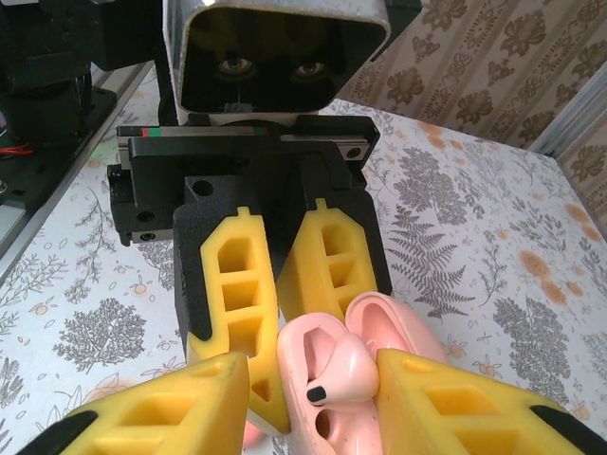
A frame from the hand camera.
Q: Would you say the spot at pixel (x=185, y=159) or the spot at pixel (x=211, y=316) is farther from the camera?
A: Probably the spot at pixel (x=185, y=159).
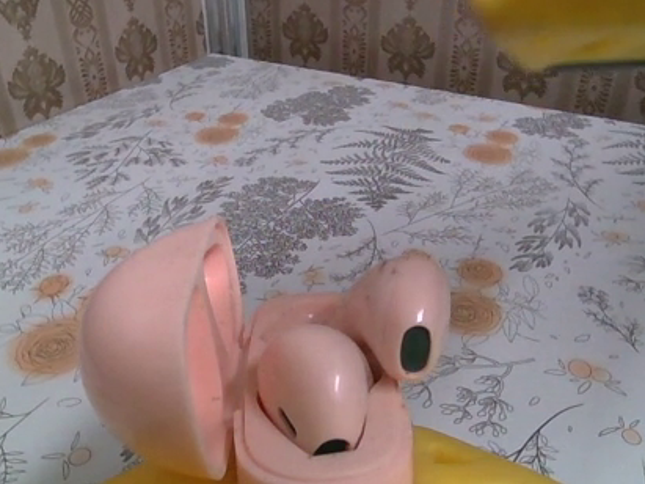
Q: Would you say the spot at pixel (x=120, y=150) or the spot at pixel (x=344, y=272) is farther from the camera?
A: Probably the spot at pixel (x=120, y=150).
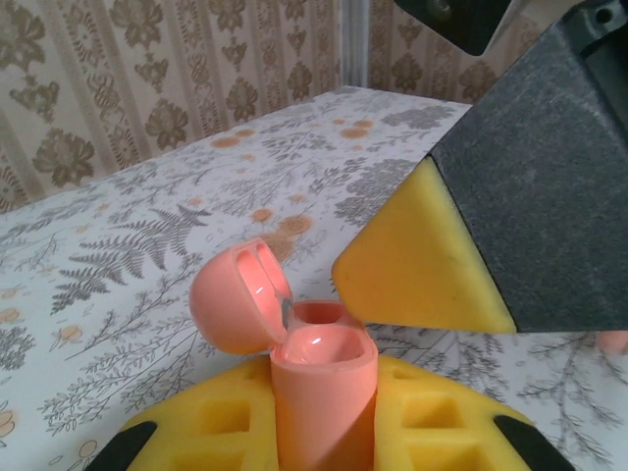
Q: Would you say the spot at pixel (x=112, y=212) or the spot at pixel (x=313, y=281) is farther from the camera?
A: Probably the spot at pixel (x=112, y=212).
